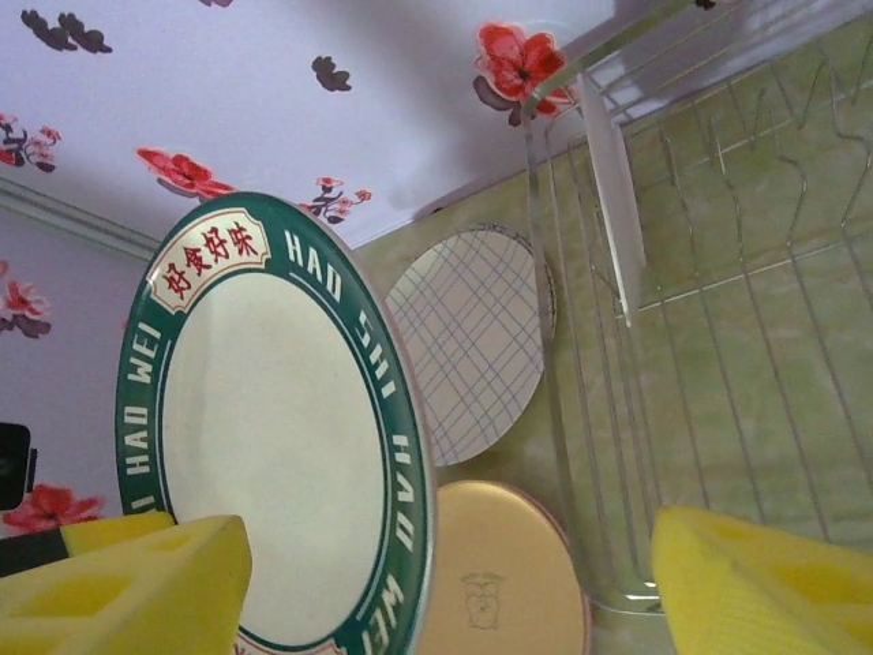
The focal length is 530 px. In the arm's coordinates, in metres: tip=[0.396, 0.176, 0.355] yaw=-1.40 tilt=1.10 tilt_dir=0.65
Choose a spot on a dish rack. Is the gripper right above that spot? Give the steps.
Dish rack: at (726, 403)
Going straight down, the gripper lands at: (832, 577)
Error right in the image ≈ -0.030 m
Error up in the image ≈ 0.115 m
Image right, in the arm's axes = (cos(yaw), sin(yaw)) = (cos(-1.40), sin(-1.40)) = (0.170, -0.985)
Image up, in the arm's axes = (-sin(yaw), cos(yaw)) = (0.985, 0.170)
Move = error right × image right + error up × image up = -0.030 × (0.170, -0.985) + 0.115 × (0.985, 0.170) = (0.108, 0.049) m
Goal = tip + move = (0.396, 0.176) + (0.108, 0.049) = (0.504, 0.225) m
Distance to move = √(0.108² + 0.049²) = 0.119 m
Lined up (within 0.02 m)? 0.119 ≥ 0.02, so no
